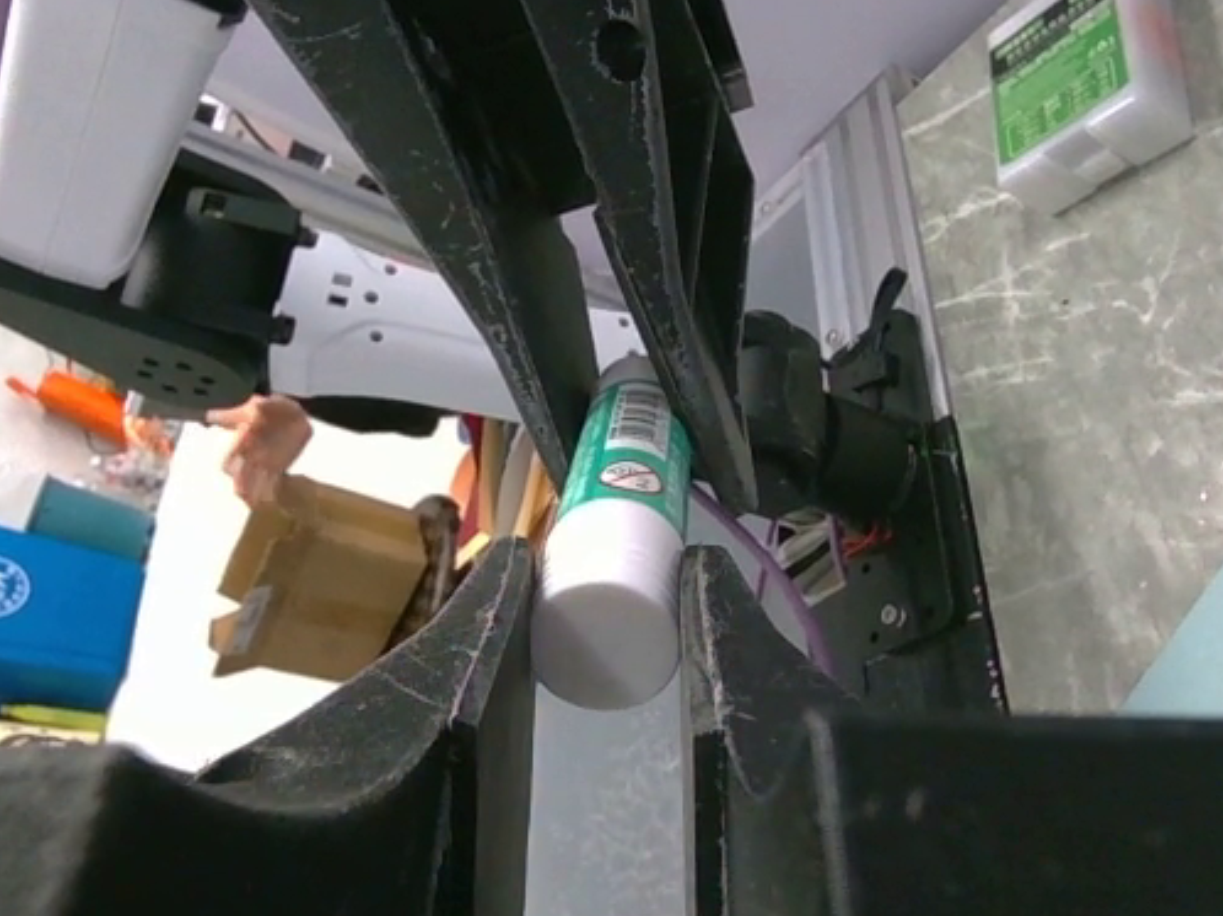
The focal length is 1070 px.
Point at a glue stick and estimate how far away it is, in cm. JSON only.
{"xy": [605, 642], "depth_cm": 13.2}
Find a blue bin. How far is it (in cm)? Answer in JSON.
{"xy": [13, 605], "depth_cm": 235.7}
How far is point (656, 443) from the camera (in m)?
0.170
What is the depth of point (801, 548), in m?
0.650
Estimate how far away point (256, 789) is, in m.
0.064
